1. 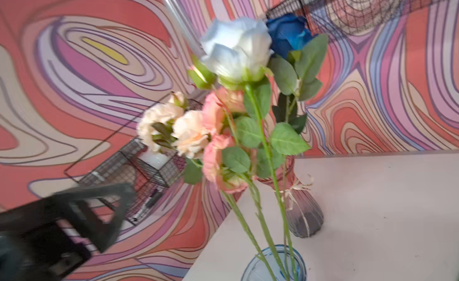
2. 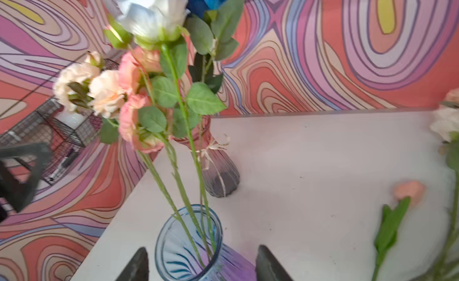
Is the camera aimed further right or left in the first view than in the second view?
left

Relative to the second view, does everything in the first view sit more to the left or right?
right

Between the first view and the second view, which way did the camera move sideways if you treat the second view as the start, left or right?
left

